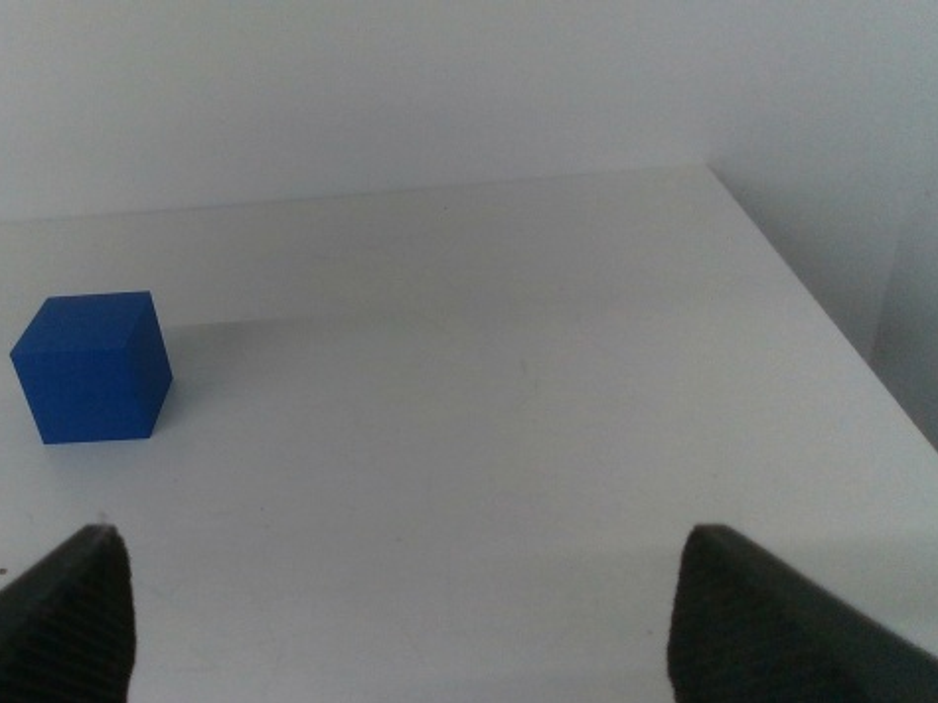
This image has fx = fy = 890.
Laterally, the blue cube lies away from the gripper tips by 12.4 centimetres left.
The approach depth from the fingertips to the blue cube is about 26.5 centimetres.
